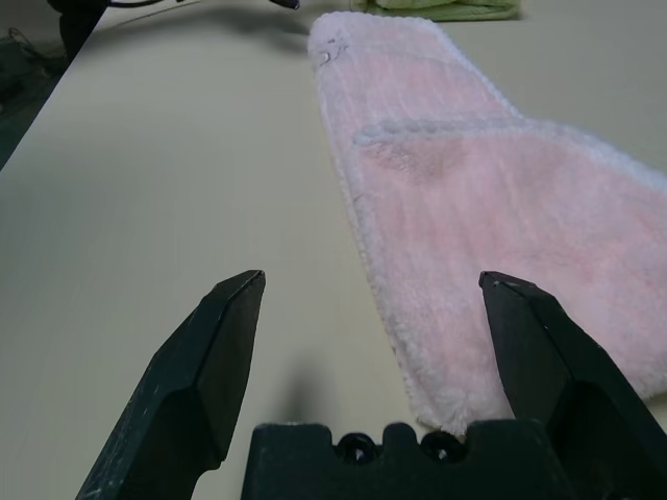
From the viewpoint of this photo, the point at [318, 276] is 18.4 cm away.
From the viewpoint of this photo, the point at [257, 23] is 42.5 cm away.
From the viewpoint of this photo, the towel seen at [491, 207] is 19.4 cm away.
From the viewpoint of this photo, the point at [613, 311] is 15.1 cm away.
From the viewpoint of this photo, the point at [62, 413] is 14.3 cm away.
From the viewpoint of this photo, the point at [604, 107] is 28.9 cm away.
